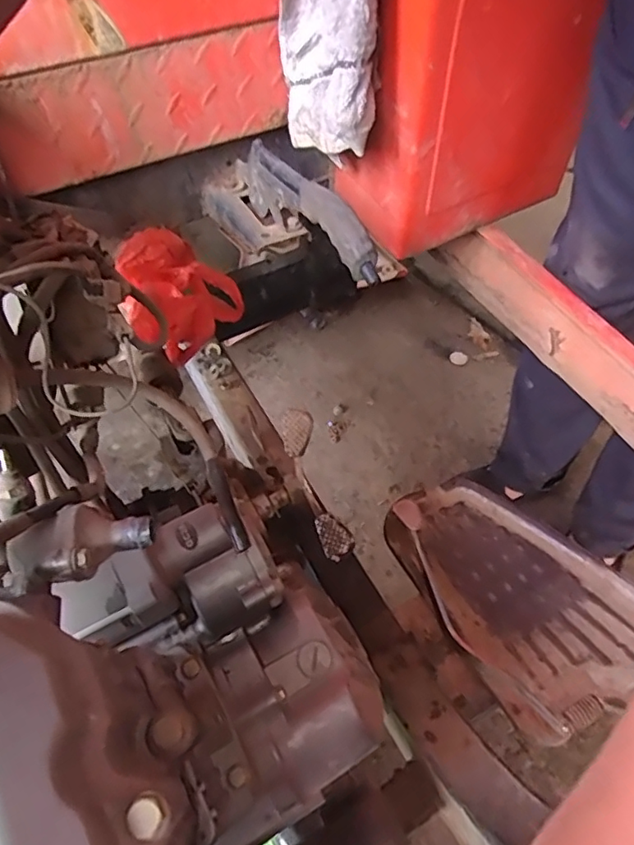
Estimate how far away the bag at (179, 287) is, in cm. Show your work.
Edge pixels: (133, 233), (239, 320)
Physical size: about 16.5 cm
Size in pixels = sqrt((239 - 133)^2 + (320 - 233)^2) = 137 px
Focal length: about 550 px
Distance from the camera = focal length * physical size / size in pixels = 550 * 16.5 / 137 = 66.2 cm
